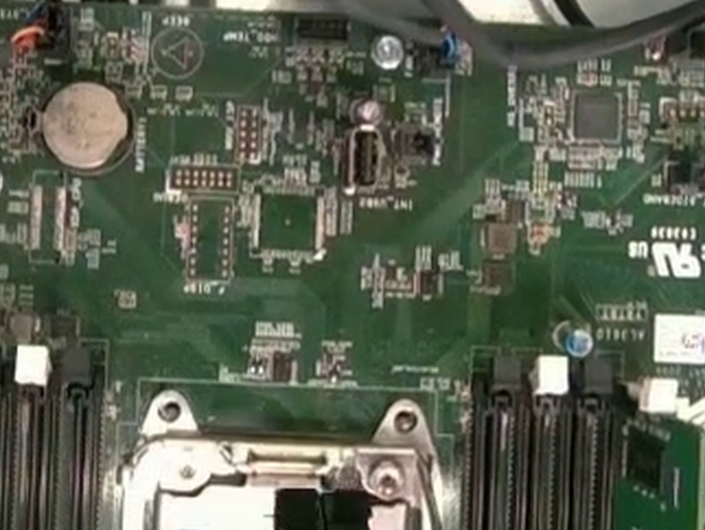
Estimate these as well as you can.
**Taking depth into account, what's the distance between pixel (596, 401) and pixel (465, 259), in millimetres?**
43 millimeters.

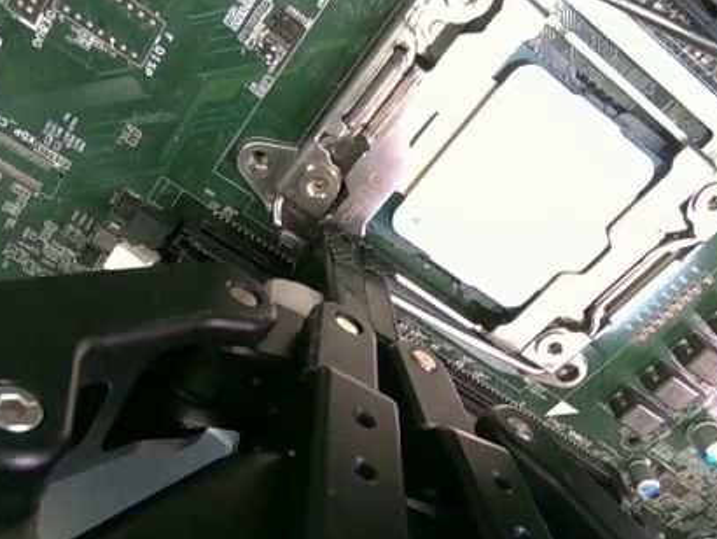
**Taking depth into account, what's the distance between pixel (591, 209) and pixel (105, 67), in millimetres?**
105 millimeters.

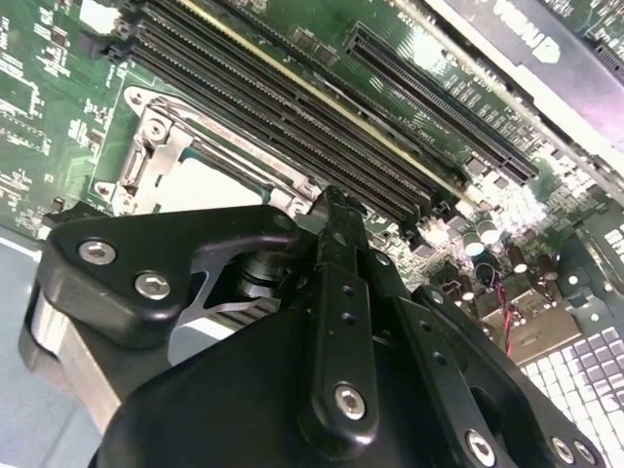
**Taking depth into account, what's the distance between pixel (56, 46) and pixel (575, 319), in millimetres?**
245 millimeters.

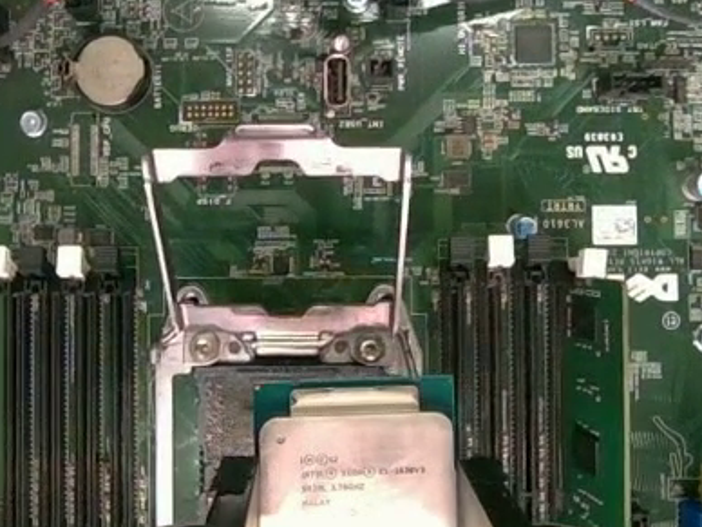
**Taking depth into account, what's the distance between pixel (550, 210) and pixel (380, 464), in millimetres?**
92 millimeters.

